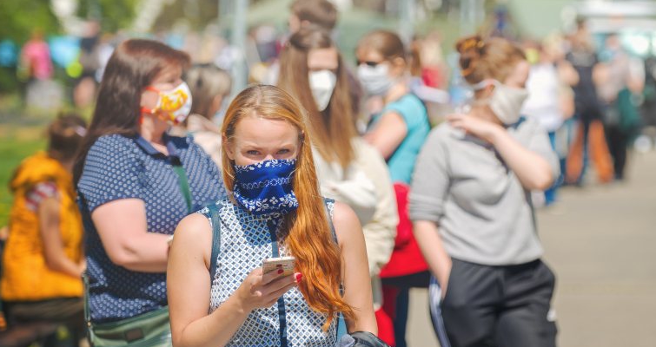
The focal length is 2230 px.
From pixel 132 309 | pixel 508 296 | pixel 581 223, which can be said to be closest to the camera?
pixel 132 309

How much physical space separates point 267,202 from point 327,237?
0.22 metres

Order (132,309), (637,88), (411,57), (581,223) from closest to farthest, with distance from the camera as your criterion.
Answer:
(132,309)
(411,57)
(581,223)
(637,88)

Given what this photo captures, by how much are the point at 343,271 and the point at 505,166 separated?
2969 millimetres

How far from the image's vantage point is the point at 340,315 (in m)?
6.38

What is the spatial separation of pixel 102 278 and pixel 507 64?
2.37 m

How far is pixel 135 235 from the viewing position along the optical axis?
7511 millimetres

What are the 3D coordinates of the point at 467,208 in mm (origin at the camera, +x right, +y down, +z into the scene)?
(573, 144, 9124)

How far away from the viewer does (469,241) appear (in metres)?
9.09

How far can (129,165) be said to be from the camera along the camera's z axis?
25.4 feet

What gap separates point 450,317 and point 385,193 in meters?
0.58

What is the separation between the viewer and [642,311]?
16.0 meters

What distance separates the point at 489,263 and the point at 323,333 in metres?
2.88

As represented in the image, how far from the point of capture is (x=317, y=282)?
239 inches

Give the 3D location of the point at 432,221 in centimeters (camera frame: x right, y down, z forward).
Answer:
(43, 20, 913)

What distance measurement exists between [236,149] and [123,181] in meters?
1.52

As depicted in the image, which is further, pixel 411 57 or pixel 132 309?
pixel 411 57

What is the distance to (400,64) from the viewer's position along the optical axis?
1177 cm

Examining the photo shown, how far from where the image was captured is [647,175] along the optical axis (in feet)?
113

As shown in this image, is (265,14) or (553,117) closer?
(553,117)

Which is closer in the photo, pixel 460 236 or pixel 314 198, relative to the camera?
pixel 314 198

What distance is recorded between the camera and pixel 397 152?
1118 cm

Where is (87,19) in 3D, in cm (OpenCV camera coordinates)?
(-601, -385, 5566)
